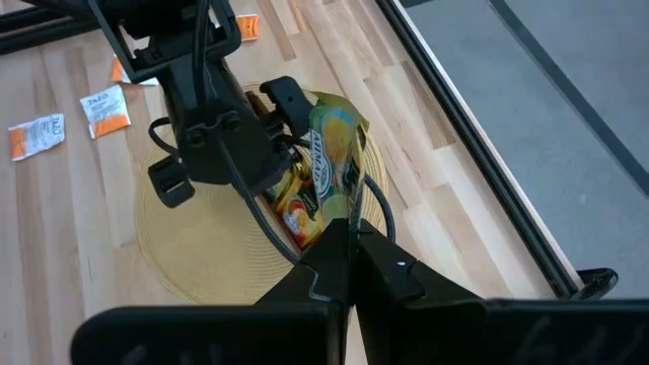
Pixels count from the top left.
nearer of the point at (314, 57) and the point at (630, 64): the point at (314, 57)
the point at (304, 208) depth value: 40.3 centimeters
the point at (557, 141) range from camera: 145.9 centimeters
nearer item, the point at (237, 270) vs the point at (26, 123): the point at (237, 270)
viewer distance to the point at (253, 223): 46.7 centimeters
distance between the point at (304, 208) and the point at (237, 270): 13.3 centimeters
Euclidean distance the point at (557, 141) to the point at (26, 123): 179.0 centimeters
